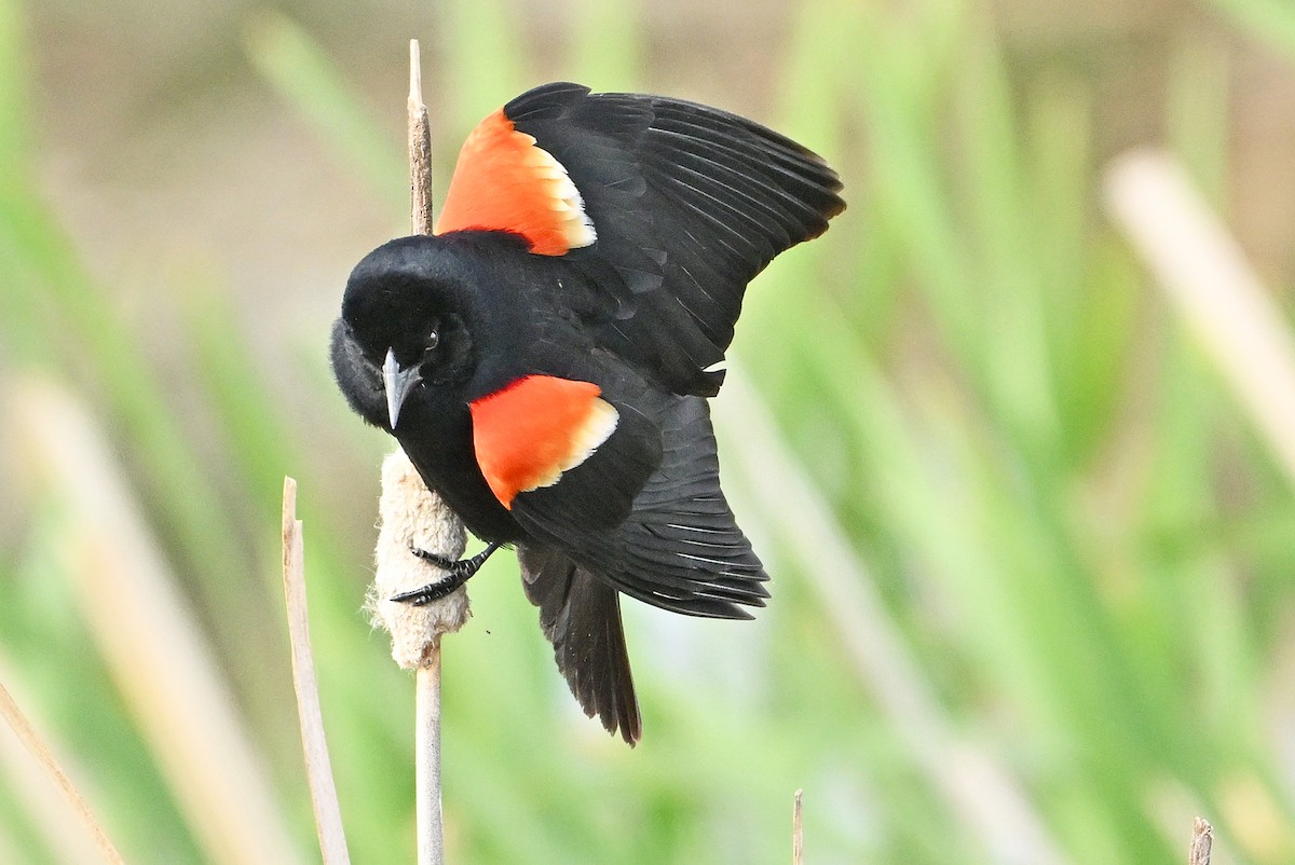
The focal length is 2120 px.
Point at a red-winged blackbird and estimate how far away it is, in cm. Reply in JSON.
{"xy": [585, 354], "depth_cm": 52.8}
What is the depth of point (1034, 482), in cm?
68.3
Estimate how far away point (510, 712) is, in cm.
72.2
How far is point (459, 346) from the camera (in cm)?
53.2
